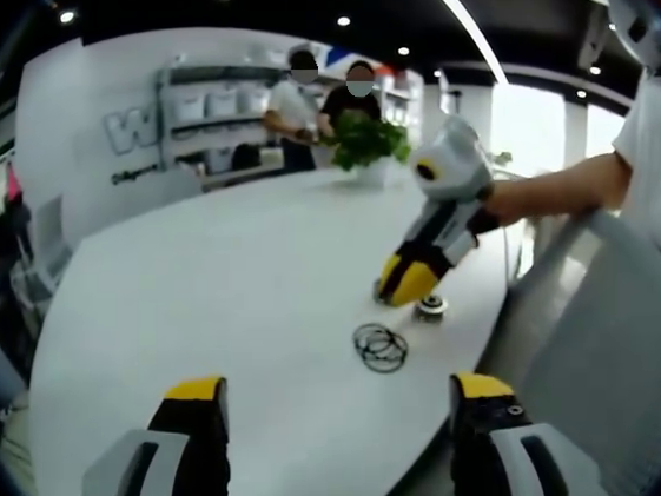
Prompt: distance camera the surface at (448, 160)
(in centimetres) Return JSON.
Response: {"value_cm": 21}

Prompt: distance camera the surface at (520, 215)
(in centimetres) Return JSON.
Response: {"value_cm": 24}

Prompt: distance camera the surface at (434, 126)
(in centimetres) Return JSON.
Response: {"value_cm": 436}

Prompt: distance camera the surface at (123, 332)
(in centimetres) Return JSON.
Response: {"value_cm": 25}

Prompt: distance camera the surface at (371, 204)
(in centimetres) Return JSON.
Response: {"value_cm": 75}

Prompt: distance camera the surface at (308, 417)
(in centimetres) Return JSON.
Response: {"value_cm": 17}

